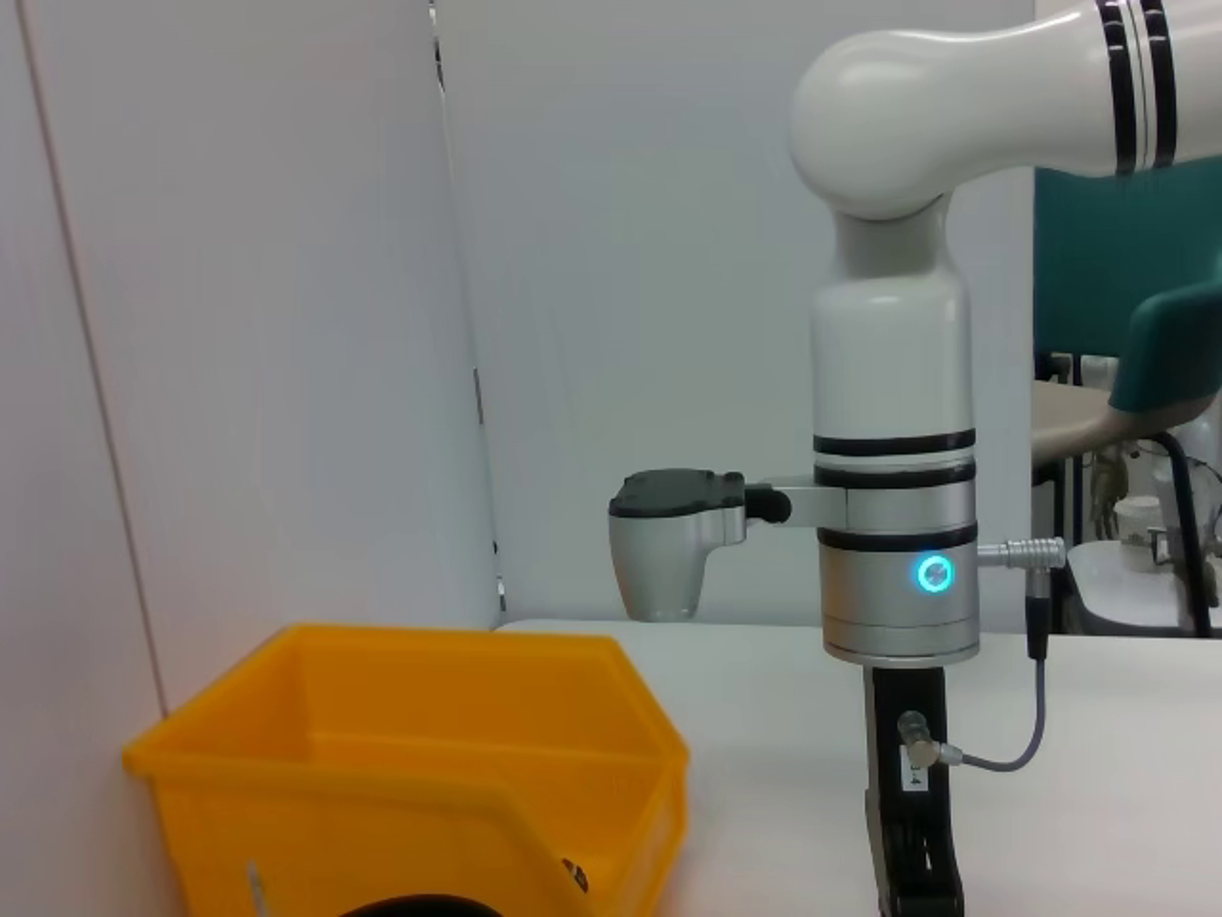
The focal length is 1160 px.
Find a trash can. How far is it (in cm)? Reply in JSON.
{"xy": [413, 755], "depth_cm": 61.0}
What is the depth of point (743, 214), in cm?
79.8
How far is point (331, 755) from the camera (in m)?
0.618
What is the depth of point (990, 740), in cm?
68.0
